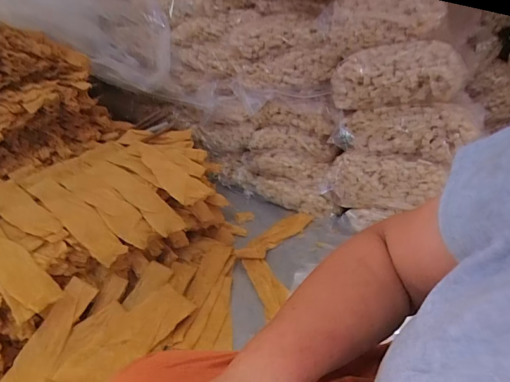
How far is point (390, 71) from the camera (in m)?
0.99
